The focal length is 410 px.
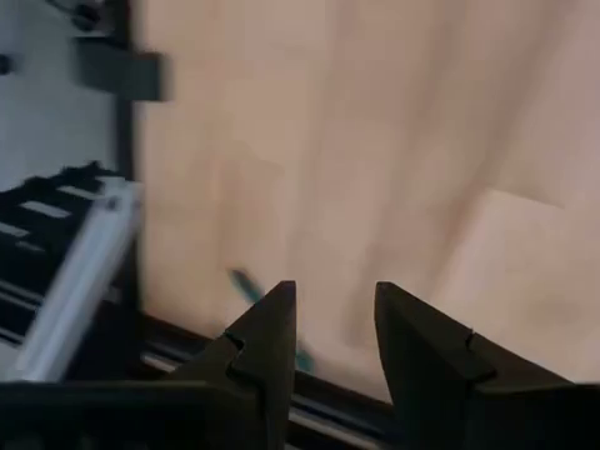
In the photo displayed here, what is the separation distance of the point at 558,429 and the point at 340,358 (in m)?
0.235

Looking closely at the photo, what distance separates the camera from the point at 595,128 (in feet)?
0.560

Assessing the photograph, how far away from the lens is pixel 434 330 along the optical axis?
0.076 metres

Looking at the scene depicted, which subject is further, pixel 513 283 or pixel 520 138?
pixel 513 283

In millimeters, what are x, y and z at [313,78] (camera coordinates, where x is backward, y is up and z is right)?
(-196, 71, 6)

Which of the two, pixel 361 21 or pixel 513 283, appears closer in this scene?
pixel 361 21

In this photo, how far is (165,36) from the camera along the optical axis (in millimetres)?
209

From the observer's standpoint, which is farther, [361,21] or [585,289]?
[585,289]

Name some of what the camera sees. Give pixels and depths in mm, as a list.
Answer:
- thin dark pen [243,286]: 265 mm

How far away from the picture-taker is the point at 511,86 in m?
0.173

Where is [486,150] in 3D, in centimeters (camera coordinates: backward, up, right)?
(-18.7, 3.5, 8.7)

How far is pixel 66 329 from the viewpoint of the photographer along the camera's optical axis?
245mm

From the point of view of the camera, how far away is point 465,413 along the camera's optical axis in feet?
0.200

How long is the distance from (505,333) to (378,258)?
8.3cm

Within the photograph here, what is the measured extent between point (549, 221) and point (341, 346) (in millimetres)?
142

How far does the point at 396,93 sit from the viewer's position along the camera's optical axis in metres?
0.188

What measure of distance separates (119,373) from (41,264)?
108 millimetres

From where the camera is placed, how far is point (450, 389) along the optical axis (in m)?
0.065
